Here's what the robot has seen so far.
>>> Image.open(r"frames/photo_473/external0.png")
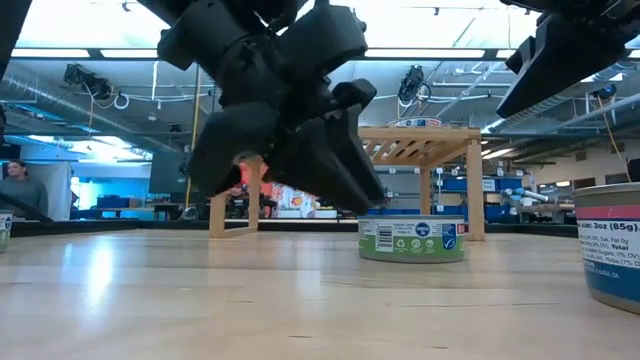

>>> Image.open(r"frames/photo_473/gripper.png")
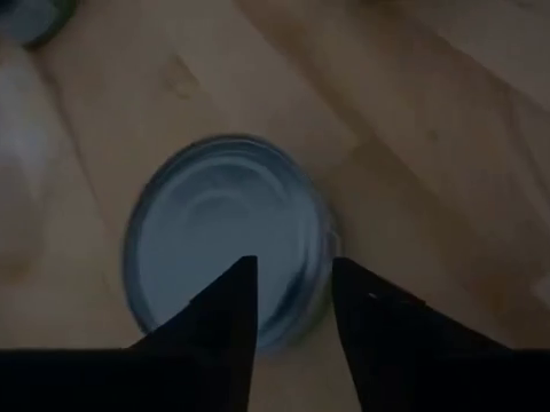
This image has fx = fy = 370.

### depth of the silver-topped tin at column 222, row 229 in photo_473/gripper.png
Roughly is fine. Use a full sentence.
Relative to the camera, the silver-topped tin at column 222, row 229 in photo_473/gripper.png sits at a depth of 14 cm.

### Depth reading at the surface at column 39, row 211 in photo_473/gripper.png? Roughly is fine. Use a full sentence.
Relative to the camera, the surface at column 39, row 211 in photo_473/gripper.png sits at a depth of 24 cm.

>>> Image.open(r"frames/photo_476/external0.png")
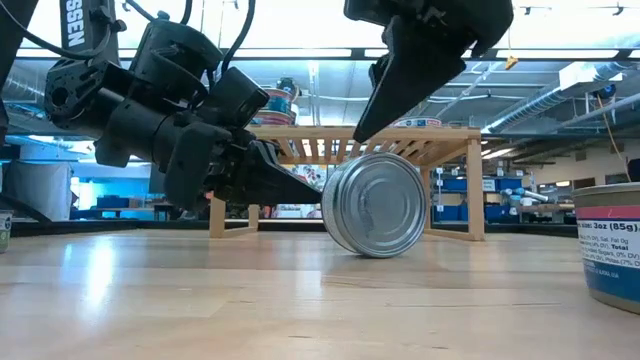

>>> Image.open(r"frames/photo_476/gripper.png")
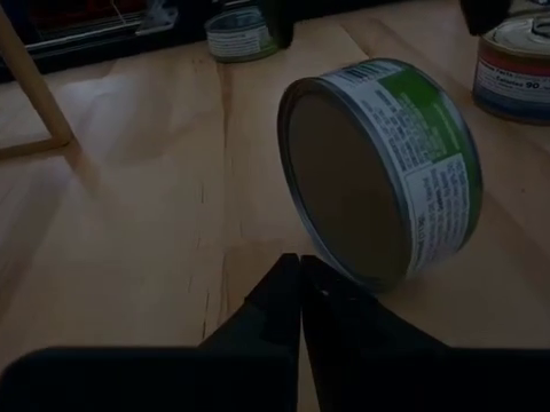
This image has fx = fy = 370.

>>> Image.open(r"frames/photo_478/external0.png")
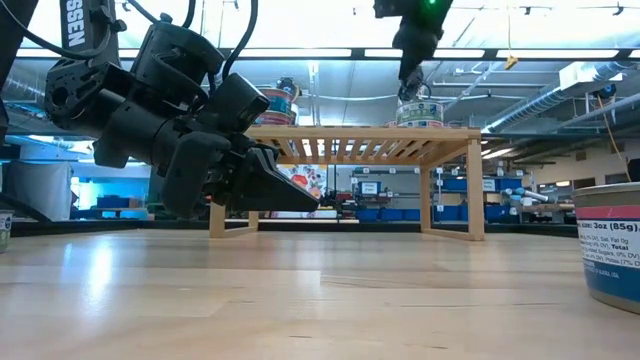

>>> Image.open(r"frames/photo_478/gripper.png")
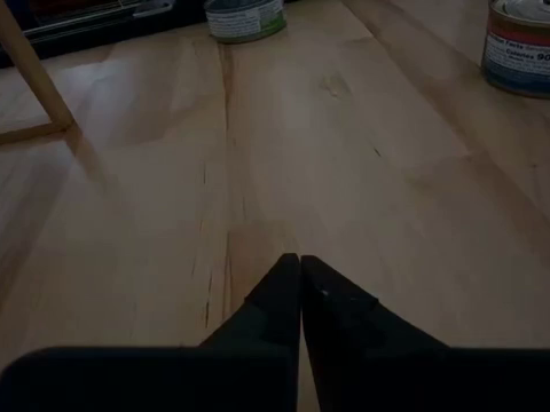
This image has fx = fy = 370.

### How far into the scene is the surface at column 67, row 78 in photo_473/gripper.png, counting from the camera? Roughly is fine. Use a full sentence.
The surface at column 67, row 78 in photo_473/gripper.png sits 26 cm from the camera.

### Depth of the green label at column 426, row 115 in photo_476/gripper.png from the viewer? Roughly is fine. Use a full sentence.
The estimated depth of the green label at column 426, row 115 in photo_476/gripper.png from the camera is 10 cm.

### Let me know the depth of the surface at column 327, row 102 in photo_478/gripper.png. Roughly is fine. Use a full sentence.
Measured from the camera, the surface at column 327, row 102 in photo_478/gripper.png is 26 cm away.

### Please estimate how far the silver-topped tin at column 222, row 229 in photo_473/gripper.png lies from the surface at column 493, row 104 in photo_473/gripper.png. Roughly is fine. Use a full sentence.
The vector from the silver-topped tin at column 222, row 229 in photo_473/gripper.png to the surface at column 493, row 104 in photo_473/gripper.png has a length of 11 cm.

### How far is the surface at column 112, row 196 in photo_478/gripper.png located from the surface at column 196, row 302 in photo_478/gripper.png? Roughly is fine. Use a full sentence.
Measured in 3D, the distance from the surface at column 112, row 196 in photo_478/gripper.png to the surface at column 196, row 302 in photo_478/gripper.png is 10 cm.

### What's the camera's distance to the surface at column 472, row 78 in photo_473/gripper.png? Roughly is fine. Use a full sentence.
The estimated depth of the surface at column 472, row 78 in photo_473/gripper.png from the camera is 14 cm.

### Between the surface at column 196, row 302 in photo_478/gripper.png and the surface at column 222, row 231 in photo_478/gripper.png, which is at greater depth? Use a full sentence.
Comparing how far the surface at column 196, row 302 in photo_478/gripper.png and the surface at column 222, row 231 in photo_478/gripper.png are from the camera, the farther is the surface at column 222, row 231 in photo_478/gripper.png.

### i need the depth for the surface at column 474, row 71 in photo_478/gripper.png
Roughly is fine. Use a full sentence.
The surface at column 474, row 71 in photo_478/gripper.png appears at a camera distance of 26 cm.

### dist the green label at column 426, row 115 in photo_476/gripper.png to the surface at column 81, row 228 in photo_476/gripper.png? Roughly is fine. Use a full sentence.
Measured in 3D, the distance from the green label at column 426, row 115 in photo_476/gripper.png to the surface at column 81, row 228 in photo_476/gripper.png is 20 cm.

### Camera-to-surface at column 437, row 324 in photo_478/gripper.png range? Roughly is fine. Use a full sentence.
The distance from the camera to the surface at column 437, row 324 in photo_478/gripper.png is 13 cm.

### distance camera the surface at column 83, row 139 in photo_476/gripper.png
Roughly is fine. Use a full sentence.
The photo places the surface at column 83, row 139 in photo_476/gripper.png at a depth of 31 cm.

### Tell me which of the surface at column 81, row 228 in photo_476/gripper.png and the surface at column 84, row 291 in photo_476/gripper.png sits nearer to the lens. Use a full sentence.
Comparing the surface at column 81, row 228 in photo_476/gripper.png and the surface at column 84, row 291 in photo_476/gripper.png, the smaller distance from the camera belongs to the surface at column 84, row 291 in photo_476/gripper.png.

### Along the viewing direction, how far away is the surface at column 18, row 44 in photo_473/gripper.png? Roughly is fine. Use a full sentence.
The camera sees the surface at column 18, row 44 in photo_473/gripper.png at a depth of 29 cm.

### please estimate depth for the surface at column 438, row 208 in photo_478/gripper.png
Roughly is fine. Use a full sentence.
Looking through the camera, the surface at column 438, row 208 in photo_478/gripper.png is about 17 cm away.

